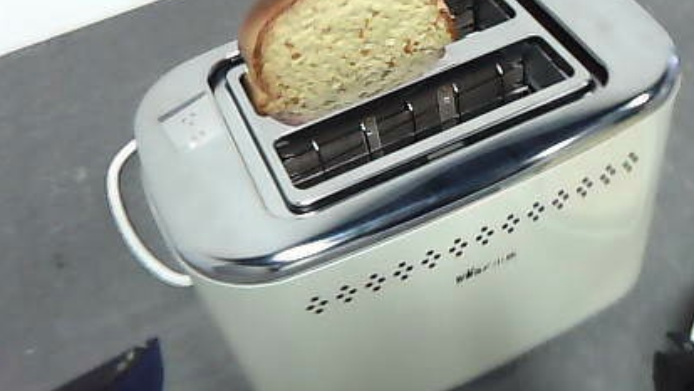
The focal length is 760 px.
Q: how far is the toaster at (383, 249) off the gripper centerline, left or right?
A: 0.5 in to the left to line up with the toaster at (383, 249).
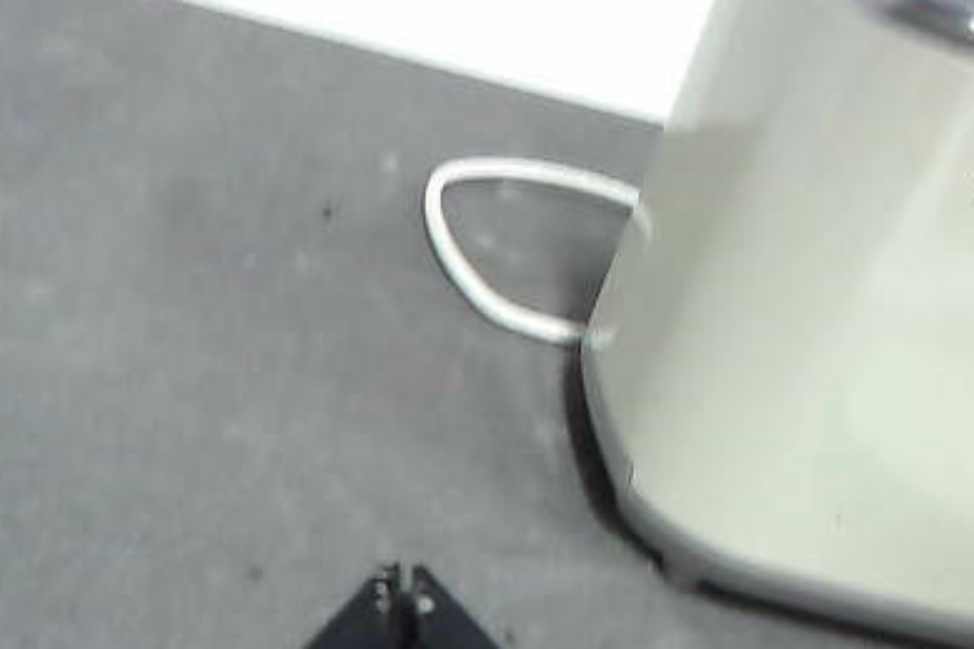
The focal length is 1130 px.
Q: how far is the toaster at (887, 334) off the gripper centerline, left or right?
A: 4.8 in to the right to line up with the toaster at (887, 334).
